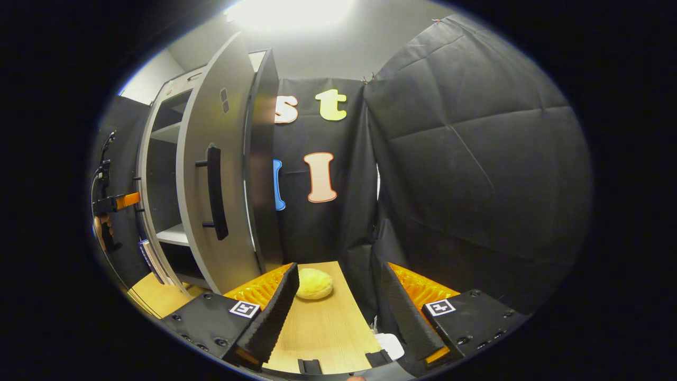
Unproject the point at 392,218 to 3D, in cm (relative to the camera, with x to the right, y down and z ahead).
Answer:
(28.1, 14.4, 86.6)

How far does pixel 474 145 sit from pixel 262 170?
0.597m

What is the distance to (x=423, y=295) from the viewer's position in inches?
3.11

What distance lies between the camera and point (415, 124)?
52.2 centimetres

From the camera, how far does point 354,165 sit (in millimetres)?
969

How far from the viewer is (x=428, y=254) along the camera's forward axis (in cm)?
56.4

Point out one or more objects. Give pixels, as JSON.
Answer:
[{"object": "cabinet", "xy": [158, 174]}]

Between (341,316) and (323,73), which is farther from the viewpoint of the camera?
(323,73)

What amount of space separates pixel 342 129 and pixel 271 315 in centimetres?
100.9

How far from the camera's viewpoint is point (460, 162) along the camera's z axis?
1.219 ft

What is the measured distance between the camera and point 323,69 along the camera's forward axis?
0.885 meters

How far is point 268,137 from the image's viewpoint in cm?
52.7

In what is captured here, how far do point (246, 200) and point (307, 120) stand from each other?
719 mm

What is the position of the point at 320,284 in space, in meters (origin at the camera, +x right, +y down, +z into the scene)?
(-0.069, 0.365, 0.523)

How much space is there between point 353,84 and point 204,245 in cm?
123.7

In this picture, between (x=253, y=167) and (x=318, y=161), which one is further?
(x=318, y=161)

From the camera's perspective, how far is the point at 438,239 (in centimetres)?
50.7

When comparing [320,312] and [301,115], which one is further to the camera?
[301,115]
